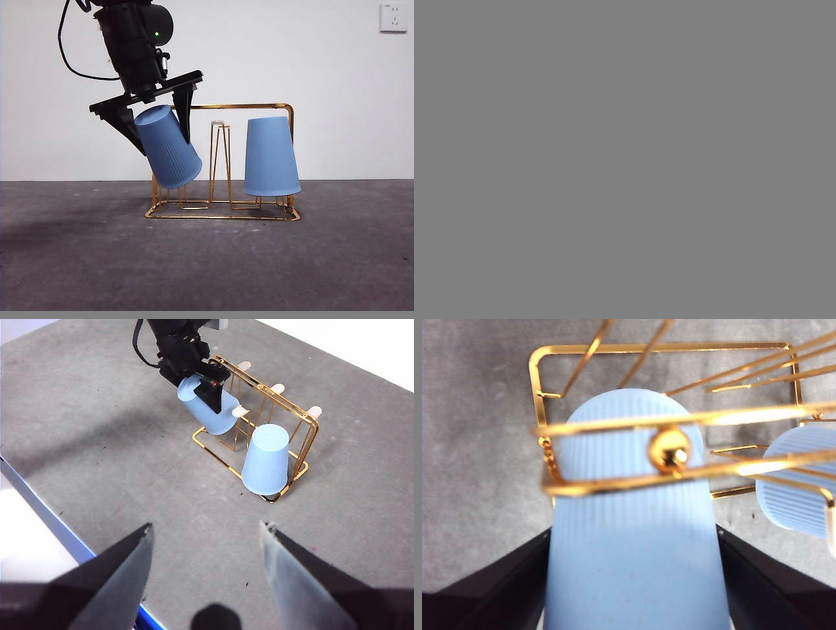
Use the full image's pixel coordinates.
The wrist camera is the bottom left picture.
The rack @ <316, 423> — left of the gripper or not?
Answer: No
What forward advance puts the fingertips level with the rack @ <316, 423>, in cm?
Answer: Looks like 29cm.
